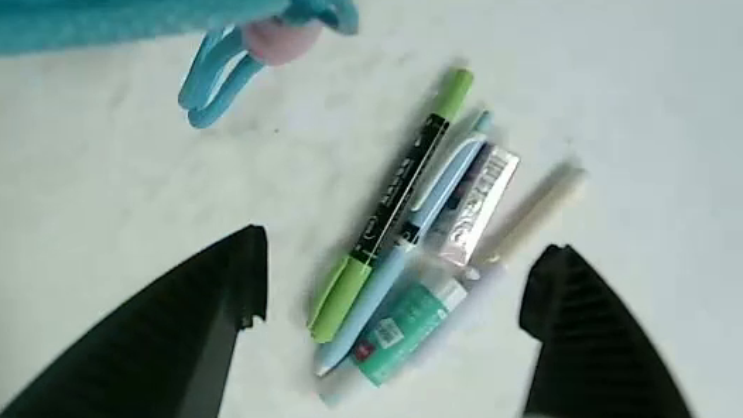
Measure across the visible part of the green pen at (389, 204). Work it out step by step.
True size: about 14.0 cm
Edge pixels: (314, 336), (466, 71)
Apparent size = sqrt((466 - 314)^2 + (336 - 71)^2) = 305 px
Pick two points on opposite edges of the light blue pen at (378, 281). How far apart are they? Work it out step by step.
True size: about 14.6 cm
Edge pixels: (317, 375), (489, 115)
Apparent size = sqrt((489 - 317)^2 + (375 - 115)^2) = 312 px
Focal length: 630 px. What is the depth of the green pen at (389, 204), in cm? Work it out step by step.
Depth = focal length * true size / apparent size = 630 * 14.0 / 305 = 28.9 cm
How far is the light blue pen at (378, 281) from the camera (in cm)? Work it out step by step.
Depth = focal length * true size / apparent size = 630 * 14.6 / 312 = 29.5 cm
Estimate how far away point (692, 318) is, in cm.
34.1
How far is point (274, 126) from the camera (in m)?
0.279
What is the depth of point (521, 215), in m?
0.312
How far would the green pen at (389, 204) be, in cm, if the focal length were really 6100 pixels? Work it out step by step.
Depth = focal length * true size / apparent size = 6100 * 14.0 / 305 = 280.0 cm
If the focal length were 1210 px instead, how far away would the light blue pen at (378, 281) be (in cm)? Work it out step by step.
Depth = focal length * true size / apparent size = 1210 * 14.6 / 312 = 56.6 cm
